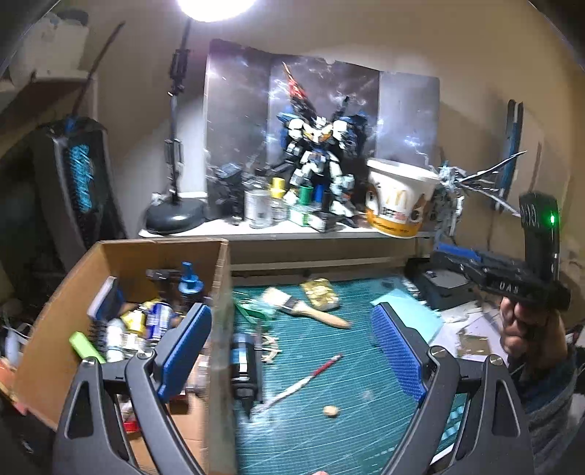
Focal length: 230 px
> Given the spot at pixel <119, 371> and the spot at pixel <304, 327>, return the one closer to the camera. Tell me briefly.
It's the spot at pixel <119, 371>.
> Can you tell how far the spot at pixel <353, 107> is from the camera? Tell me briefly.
Roughly 47.2 cm from the viewpoint.
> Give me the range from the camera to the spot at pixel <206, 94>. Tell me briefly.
33.2 cm, roughly.
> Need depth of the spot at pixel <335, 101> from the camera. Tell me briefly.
Looks like 46.0 cm.
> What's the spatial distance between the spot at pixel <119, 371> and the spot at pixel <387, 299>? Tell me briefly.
~51.5 cm
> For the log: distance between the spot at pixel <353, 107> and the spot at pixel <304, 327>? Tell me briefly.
Just about 51.9 cm.
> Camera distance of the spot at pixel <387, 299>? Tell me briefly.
It's 47.9 cm away.
